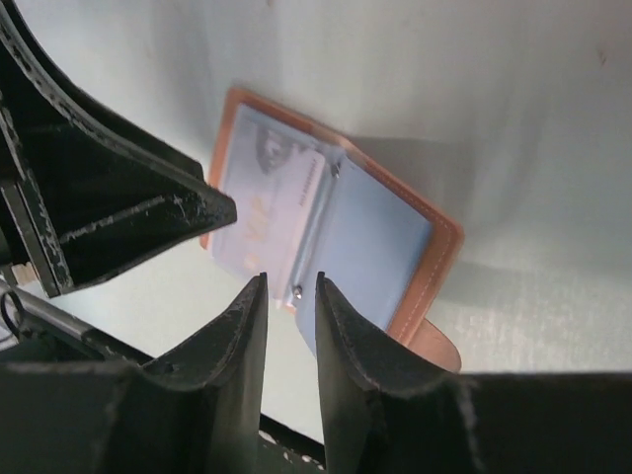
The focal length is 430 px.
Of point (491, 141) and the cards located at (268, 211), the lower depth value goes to point (491, 141).
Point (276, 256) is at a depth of 24.2 centimetres.
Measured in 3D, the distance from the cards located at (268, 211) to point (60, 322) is 33.1 centimetres.
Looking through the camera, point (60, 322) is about 43.6 centimetres away.
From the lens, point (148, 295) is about 33.5 centimetres away.
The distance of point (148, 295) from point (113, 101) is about 15.1 centimetres.
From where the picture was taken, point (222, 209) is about 20.3 centimetres away.
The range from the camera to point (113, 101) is 30.5 centimetres.
